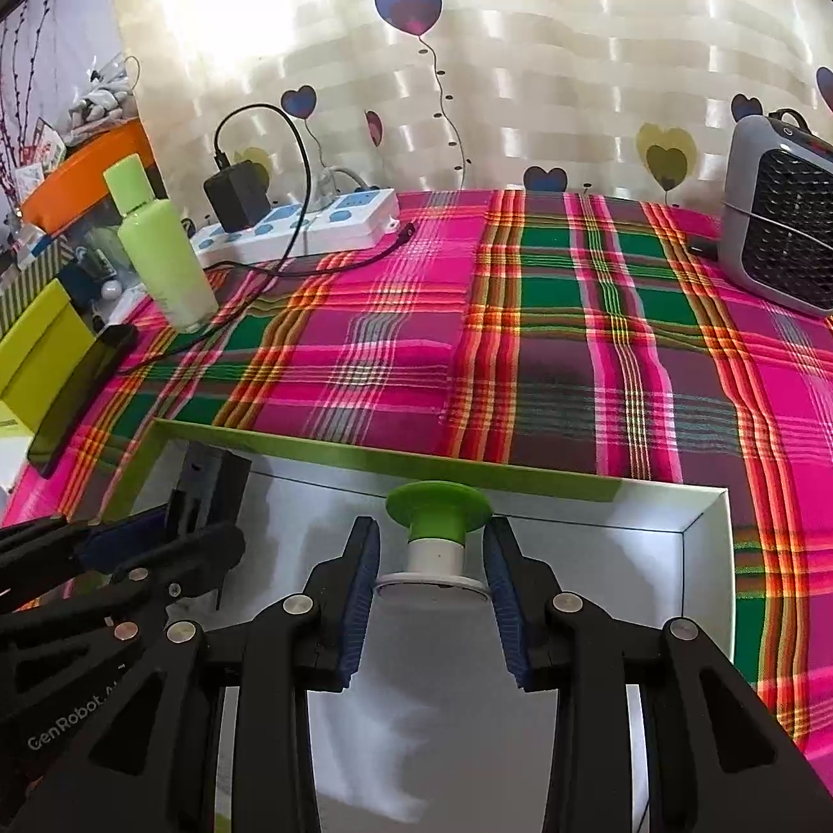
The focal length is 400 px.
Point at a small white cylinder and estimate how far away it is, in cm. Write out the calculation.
Location: (431, 556)
Opposite edges: (408, 555), (463, 558)
Apparent size = √((463 − 408)² + (558 − 555)²) = 55 px
Physical size ≈ 1.5 cm
Depth = focal length × physical size ÷ apparent size = 400 × 1.5 ÷ 55 = 10.9 cm
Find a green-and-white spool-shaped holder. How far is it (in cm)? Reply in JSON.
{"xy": [438, 513], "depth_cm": 11.1}
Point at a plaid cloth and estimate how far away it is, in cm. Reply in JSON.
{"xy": [574, 342], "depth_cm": 19.0}
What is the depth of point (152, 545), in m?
0.126
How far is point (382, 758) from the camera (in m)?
0.097
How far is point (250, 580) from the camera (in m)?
0.142
